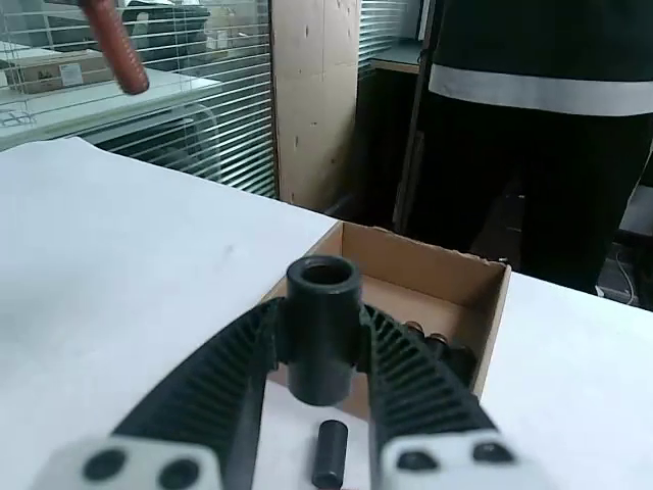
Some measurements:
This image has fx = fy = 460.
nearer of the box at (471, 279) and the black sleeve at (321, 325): The black sleeve
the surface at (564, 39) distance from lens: 67.5cm
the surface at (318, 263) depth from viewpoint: 13.7cm
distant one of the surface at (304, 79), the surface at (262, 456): The surface at (304, 79)
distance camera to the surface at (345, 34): 124.6cm
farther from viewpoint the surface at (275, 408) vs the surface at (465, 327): The surface at (465, 327)
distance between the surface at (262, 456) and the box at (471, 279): 21.7cm
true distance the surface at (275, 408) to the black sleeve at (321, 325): 19.8cm
